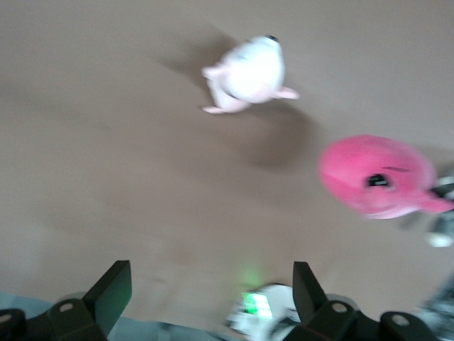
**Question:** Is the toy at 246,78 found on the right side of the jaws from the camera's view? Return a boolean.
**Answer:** true

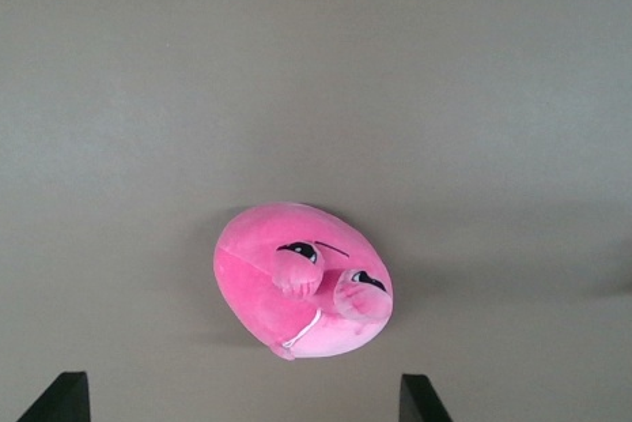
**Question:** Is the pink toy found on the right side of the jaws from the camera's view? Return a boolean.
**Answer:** true

